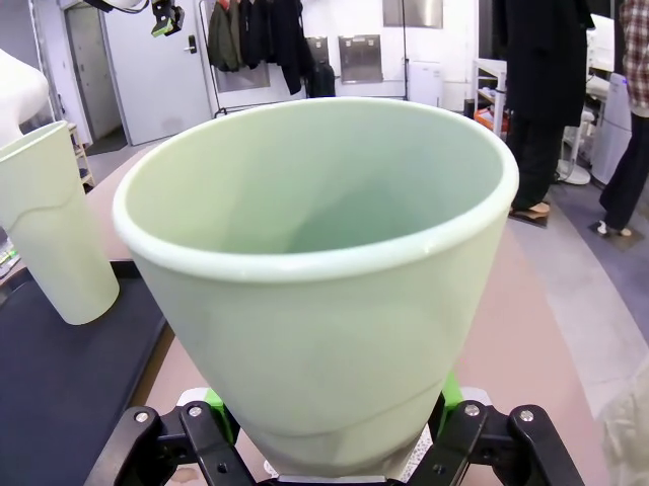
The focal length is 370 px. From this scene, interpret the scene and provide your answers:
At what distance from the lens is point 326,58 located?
3.378 m

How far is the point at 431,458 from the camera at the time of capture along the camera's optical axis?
3.13 inches

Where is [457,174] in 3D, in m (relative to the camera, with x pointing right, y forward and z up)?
(0.034, 0.090, 0.021)

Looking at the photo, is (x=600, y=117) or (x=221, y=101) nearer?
(x=600, y=117)

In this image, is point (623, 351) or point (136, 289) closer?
point (136, 289)

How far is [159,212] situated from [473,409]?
101mm

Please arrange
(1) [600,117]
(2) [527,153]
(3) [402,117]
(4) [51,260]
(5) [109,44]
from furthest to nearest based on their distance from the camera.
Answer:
1. (5) [109,44]
2. (1) [600,117]
3. (2) [527,153]
4. (4) [51,260]
5. (3) [402,117]

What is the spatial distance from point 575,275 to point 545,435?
181.8cm

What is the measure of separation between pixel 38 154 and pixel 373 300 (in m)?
0.248

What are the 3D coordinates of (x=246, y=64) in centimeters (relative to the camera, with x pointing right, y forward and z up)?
(-79.7, 325.3, 189.3)

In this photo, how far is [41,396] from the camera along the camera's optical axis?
20.2cm

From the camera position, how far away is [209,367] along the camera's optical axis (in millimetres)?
72

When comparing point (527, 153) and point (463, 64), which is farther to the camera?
point (463, 64)

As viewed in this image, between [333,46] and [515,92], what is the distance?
92.50 inches

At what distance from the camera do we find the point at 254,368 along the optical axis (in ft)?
0.212

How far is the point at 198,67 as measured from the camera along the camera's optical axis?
340.4 centimetres

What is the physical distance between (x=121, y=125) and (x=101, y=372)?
220.92 inches

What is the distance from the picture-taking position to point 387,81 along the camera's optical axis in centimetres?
348.2

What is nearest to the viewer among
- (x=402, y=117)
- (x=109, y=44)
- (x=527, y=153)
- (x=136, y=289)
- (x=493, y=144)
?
(x=493, y=144)

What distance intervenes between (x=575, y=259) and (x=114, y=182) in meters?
1.946

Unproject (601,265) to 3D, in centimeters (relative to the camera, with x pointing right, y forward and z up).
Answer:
(141.6, 152.5, -5.7)

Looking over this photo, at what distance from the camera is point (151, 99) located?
11.818ft

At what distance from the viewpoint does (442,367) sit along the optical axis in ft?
0.255
